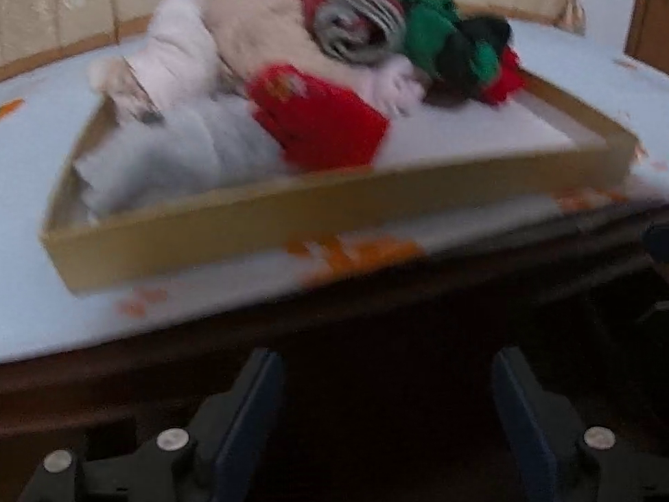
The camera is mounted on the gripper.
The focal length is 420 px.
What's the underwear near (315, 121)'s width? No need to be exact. 0.04m
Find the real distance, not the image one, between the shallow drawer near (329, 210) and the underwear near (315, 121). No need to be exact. 0.04m
